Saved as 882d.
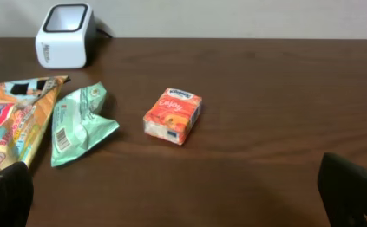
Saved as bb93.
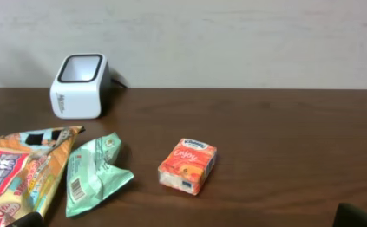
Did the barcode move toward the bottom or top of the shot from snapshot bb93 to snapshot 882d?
top
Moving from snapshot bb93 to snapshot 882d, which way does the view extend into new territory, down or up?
down
